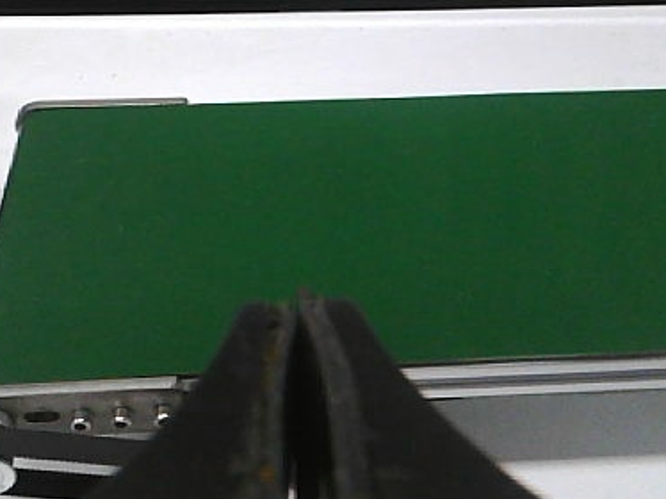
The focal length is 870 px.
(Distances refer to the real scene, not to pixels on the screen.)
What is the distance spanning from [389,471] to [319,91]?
1.516ft

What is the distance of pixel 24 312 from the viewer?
323 mm

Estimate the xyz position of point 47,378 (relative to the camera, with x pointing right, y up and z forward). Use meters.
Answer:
(-0.099, -0.044, 0.305)

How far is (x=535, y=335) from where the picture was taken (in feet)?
1.08

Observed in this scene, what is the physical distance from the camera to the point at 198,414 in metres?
0.09

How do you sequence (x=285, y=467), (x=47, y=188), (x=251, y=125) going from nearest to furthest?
(x=285, y=467)
(x=47, y=188)
(x=251, y=125)

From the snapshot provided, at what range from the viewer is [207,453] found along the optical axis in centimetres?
8.0

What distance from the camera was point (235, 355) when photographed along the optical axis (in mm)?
103

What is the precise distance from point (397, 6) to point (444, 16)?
0.03 metres

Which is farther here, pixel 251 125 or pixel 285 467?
pixel 251 125

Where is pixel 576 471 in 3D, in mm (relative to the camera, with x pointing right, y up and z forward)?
(98, -89, 372)

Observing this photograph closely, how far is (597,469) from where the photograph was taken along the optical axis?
37.3cm

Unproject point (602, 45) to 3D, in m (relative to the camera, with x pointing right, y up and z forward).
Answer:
(0.176, 0.133, 0.571)

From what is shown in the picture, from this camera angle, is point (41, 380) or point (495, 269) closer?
point (41, 380)

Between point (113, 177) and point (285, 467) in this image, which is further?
point (113, 177)

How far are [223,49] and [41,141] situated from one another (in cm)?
19.4

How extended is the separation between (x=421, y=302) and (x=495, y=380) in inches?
1.52

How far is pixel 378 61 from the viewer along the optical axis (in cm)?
54.8

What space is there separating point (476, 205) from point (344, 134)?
70 millimetres

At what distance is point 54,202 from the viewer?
361mm

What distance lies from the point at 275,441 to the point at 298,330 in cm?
3.3

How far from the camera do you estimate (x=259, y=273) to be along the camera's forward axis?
0.34 m

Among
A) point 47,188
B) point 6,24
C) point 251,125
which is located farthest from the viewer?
point 6,24
